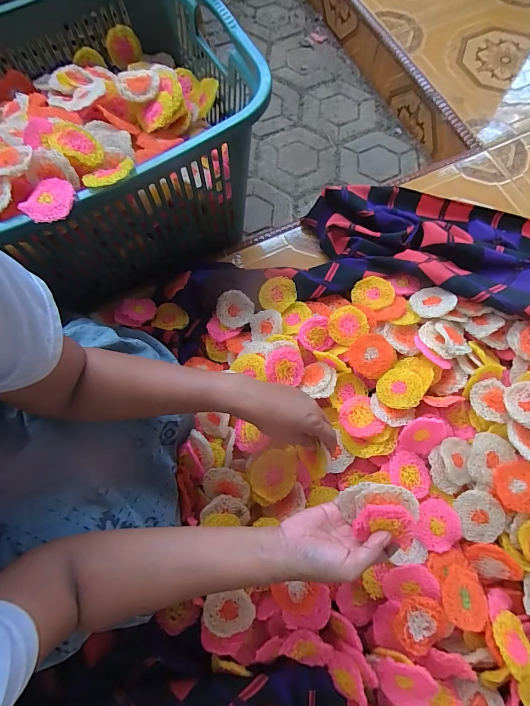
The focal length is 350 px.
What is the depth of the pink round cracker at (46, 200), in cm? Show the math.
Endpoints: (70, 183), (33, 221)
True size ~ 6.5 cm
Apparent size = sqrt((70 - 33)**2 + (221 - 183)**2) = 53 px
Depth = focal length * true size / apparent size = 350 * 6.5 / 53 = 42.9 cm
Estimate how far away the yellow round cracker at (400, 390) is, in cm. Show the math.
Endpoints: (375, 387), (429, 387)
True size ~ 8.2 cm
Apparent size = 429 - 375 = 54 px
Depth = focal length * true size / apparent size = 350 * 8.2 / 54 = 53.1 cm
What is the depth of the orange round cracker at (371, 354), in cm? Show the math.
Endpoints: (354, 372), (388, 342)
True size ~ 7.2 cm
Apparent size = sqrt((388 - 354)**2 + (372 - 342)**2) = 45 px
Depth = focal length * true size / apparent size = 350 * 7.2 / 45 = 56.0 cm
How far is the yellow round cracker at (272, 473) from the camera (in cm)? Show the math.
Endpoints: (272, 447), (272, 505)
True size ~ 8.0 cm
Apparent size = 505 - 447 = 58 px
Depth = focal length * true size / apparent size = 350 * 8.0 / 58 = 48.3 cm
